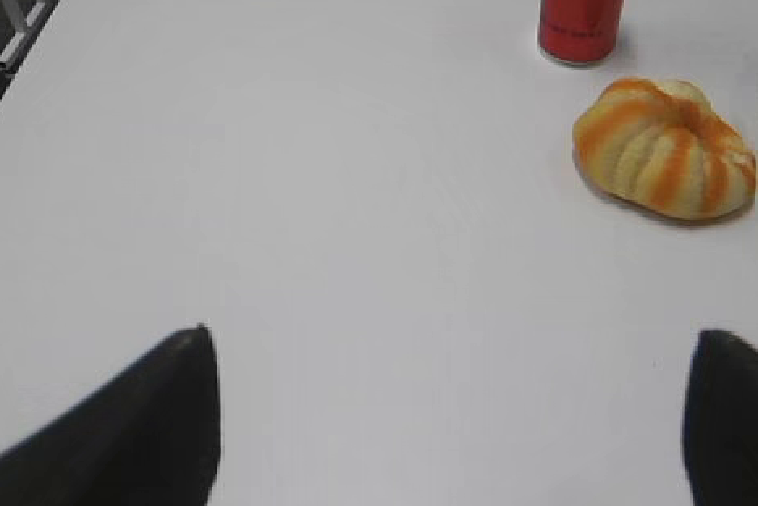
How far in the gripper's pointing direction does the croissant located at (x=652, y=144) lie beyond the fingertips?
Roughly 32.2 centimetres.
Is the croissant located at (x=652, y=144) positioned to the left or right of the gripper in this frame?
That's right.
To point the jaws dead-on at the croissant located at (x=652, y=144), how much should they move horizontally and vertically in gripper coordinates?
You'd move 11.6 centimetres to the right and 6.4 centimetres down.
